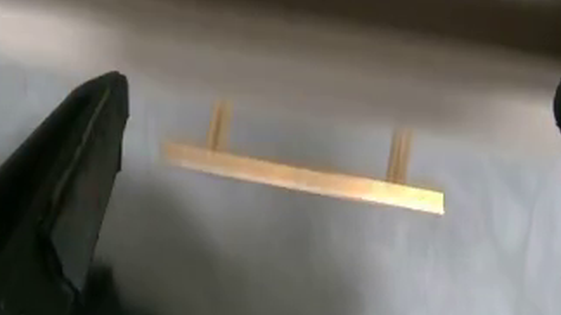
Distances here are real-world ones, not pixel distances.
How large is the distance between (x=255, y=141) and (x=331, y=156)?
9.7cm

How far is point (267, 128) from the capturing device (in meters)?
0.717

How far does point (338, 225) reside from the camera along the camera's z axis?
2.312ft

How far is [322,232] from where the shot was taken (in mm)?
706

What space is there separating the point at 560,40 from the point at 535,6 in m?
0.028

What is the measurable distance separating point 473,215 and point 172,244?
373 mm

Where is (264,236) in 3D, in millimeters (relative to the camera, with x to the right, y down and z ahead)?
(-19, 95, 710)

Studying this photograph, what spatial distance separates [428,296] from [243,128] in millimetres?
308

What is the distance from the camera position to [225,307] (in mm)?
723

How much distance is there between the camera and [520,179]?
69.7 cm

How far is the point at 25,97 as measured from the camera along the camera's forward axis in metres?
0.715

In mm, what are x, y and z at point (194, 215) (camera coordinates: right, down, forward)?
(-104, 69, 713)

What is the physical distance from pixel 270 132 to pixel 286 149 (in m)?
0.029

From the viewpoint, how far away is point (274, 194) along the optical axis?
0.707m

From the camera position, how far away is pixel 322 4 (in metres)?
0.372

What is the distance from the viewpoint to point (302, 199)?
27.86 inches

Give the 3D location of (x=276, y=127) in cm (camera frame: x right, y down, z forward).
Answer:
(-0.4, -3.9, 71.6)

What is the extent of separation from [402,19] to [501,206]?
41.1 cm
